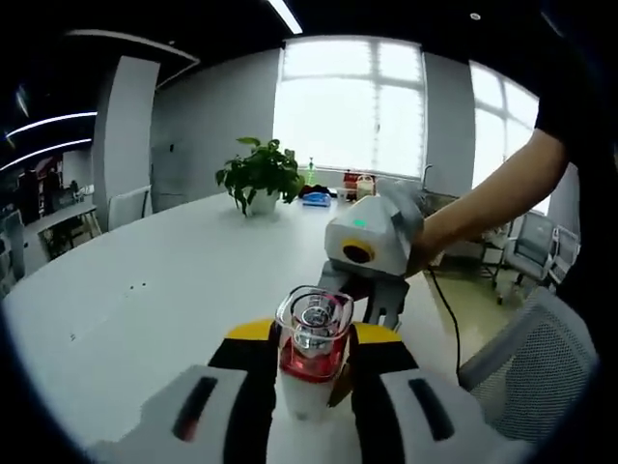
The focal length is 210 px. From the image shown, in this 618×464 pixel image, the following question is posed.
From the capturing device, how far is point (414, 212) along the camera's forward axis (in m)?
0.144

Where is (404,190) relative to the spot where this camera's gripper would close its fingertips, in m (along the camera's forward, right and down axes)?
(0.026, 0.076, -0.083)

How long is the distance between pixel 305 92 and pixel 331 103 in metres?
0.355

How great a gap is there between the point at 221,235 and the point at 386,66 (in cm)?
251.0

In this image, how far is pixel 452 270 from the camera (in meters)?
2.002

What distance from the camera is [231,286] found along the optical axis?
37.9 centimetres

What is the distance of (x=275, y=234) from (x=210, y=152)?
8.050 ft

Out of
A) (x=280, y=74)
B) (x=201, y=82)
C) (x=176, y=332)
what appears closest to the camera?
(x=176, y=332)

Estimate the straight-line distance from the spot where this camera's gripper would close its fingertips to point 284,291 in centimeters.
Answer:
27.0

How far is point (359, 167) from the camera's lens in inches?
86.10

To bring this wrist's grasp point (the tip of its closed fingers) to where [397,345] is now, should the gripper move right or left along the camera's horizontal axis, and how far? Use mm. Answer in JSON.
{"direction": "right", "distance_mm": 44}

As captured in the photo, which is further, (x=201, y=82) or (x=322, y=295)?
(x=201, y=82)

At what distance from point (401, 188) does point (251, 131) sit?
2.566 meters

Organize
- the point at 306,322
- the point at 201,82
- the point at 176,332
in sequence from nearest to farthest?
1. the point at 306,322
2. the point at 176,332
3. the point at 201,82

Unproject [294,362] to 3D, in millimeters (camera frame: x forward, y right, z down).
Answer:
(93, -10, 71)

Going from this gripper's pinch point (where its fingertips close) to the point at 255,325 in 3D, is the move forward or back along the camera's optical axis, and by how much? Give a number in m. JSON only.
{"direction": "back", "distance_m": 0.023}

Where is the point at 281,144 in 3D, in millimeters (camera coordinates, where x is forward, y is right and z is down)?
(2262, -375, -1038)

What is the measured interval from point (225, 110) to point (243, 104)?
0.954 feet

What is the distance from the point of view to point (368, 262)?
0.160m

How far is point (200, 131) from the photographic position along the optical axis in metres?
2.351

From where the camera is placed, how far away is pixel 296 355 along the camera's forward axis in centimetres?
9.3

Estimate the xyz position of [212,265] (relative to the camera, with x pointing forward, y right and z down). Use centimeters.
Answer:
(44.9, -24.3, 8.2)

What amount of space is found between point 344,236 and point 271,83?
2.673 metres

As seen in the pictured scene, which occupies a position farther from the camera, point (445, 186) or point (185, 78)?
point (185, 78)

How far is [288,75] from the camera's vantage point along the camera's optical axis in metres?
1.966

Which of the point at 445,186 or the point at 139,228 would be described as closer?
the point at 139,228

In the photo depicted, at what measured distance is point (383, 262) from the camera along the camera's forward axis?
154 millimetres
